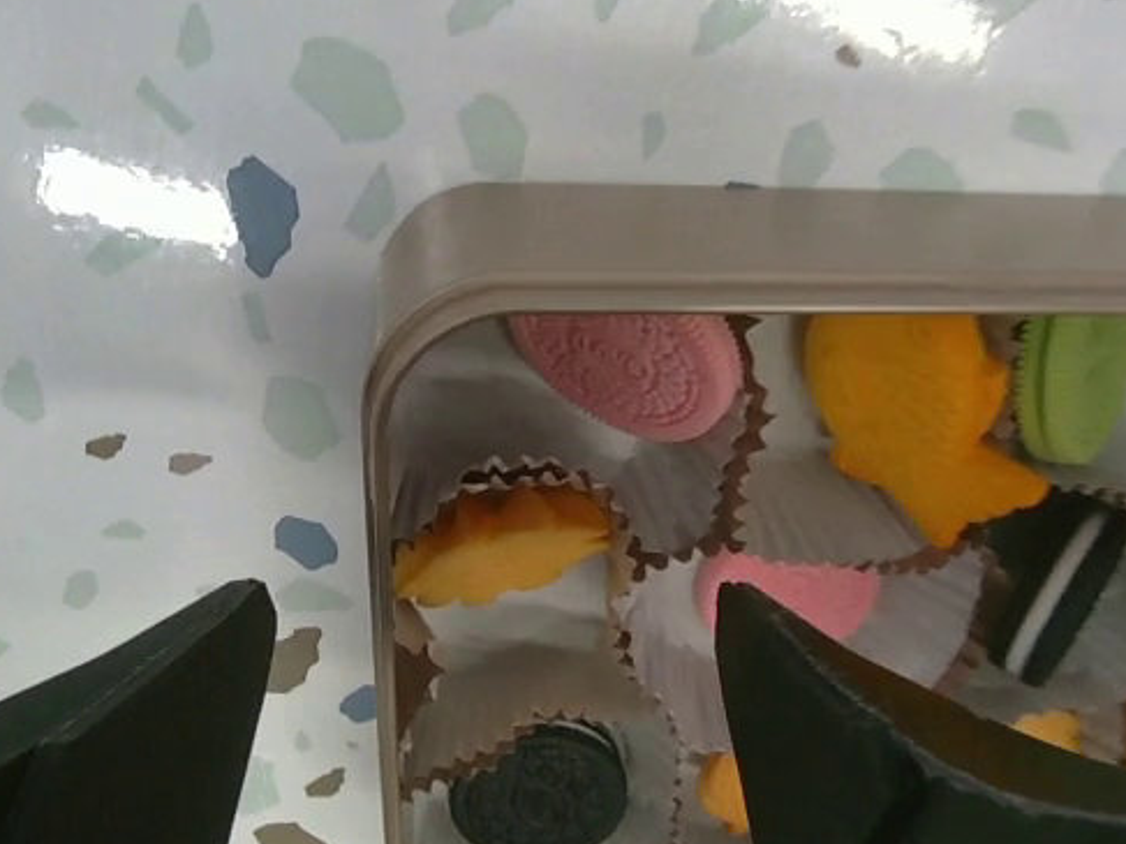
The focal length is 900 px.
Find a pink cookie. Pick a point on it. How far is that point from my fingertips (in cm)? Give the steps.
Where the fingertips would meet: at (489, 600), depth ≈ 14.8 cm
Pink cookie: at (655, 375), depth ≈ 15.9 cm
Forward = object depth - fingertip depth = 15.9 - 14.8 = 1.1 cm
Right of the fingertips ≈ 2.9 cm
Down from the fingertips ≈ -3.8 cm
Distance = sqrt(forward^2 + right^2 + down^2) = sqrt(1.1^2 + 2.9^2 + (-3.8)^2) = 4.9 cm
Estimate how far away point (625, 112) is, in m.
0.164
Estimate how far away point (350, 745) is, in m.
0.234
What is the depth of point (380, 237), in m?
0.170
